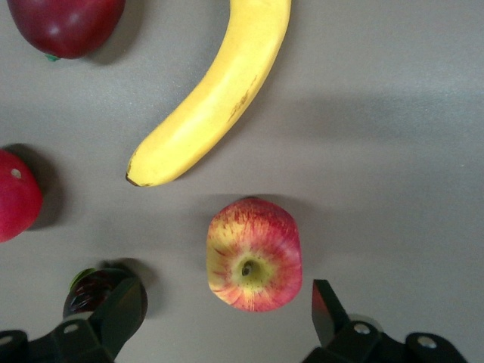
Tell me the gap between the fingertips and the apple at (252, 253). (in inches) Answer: 1.2 inches
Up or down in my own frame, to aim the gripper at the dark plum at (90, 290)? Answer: down
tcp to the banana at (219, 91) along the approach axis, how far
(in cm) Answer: 2.6 centimeters
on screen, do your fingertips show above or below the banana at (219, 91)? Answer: below
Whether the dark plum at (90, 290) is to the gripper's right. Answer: no
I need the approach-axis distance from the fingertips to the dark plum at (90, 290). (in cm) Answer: 5.2 centimeters
